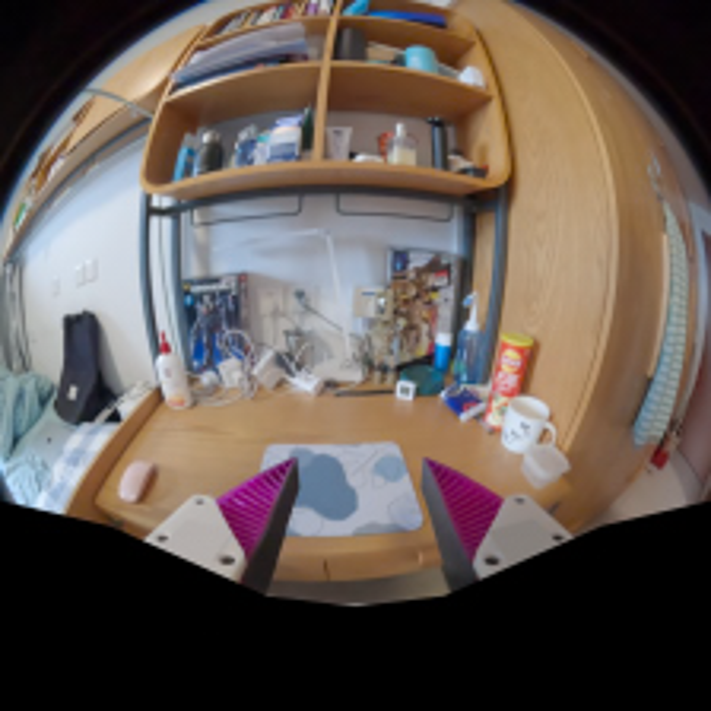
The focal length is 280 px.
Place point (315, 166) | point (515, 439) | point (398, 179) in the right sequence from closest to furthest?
point (315, 166), point (515, 439), point (398, 179)

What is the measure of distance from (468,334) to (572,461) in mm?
433

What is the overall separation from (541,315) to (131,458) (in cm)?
93.8

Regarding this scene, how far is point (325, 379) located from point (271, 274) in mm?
352

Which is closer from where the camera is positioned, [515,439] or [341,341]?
[515,439]

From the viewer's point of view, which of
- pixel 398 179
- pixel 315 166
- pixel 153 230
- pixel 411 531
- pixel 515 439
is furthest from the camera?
pixel 153 230

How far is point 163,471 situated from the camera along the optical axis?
16.10 inches

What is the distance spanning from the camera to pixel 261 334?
0.838 meters

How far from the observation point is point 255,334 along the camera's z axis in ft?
2.745

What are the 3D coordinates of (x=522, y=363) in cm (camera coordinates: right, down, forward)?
(33.7, 1.8, 49.3)

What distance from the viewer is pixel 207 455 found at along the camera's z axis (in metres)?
0.476

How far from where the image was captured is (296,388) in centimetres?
74.6

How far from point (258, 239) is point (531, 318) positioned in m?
0.755

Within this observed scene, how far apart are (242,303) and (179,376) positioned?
277 mm

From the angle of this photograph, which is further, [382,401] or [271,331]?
[271,331]

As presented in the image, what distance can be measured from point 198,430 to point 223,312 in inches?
13.64

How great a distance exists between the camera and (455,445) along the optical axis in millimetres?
526

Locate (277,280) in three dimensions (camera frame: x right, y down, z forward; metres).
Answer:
(-0.235, -0.221, 0.790)

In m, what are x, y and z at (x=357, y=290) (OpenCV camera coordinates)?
(0.002, -0.182, 0.778)

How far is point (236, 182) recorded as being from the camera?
19.17 inches

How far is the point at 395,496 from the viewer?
409mm

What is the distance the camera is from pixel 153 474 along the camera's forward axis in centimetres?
39.5

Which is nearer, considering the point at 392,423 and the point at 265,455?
the point at 265,455
